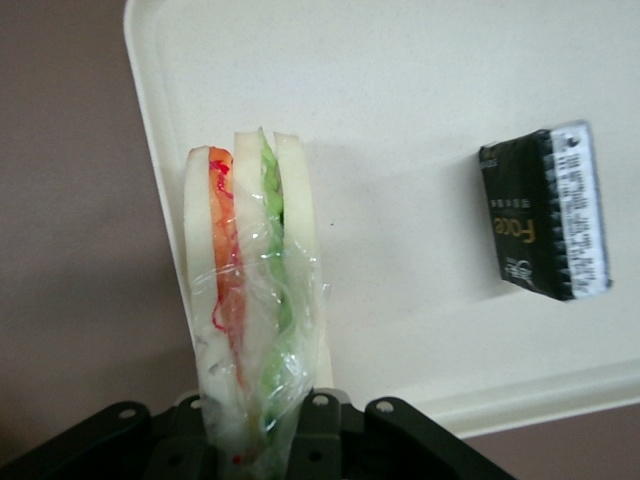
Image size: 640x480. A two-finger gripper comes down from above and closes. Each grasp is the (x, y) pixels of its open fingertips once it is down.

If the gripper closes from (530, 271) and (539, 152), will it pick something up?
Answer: No

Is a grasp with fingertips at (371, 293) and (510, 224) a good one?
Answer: No

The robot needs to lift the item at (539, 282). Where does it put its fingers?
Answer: [[534, 303], [535, 117]]

